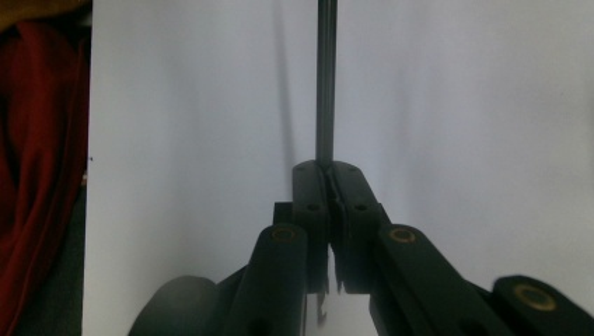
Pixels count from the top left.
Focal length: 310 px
| 3D distance between the spot at pixel (32, 312) and the spot at pixel (439, 149) (mm) | 313 |
| the spot at pixel (475, 137) depth value (mm) | 165 |
| more remote of the spot at pixel (540, 251) and the spot at pixel (108, 21) | spot at pixel (108, 21) |
| measured distance the spot at pixel (157, 53) to the spot at pixel (475, 137) (mm) | 190 |
| true distance the spot at pixel (540, 251) to the spot at pixel (108, 21) (mm) | 279 |
| the spot at pixel (439, 149) observed depth (mm) | 166 |
| the spot at pixel (32, 312) distance from viewpoint (mm) | 232 |
| the spot at pixel (278, 101) depth (mm) | 175 |
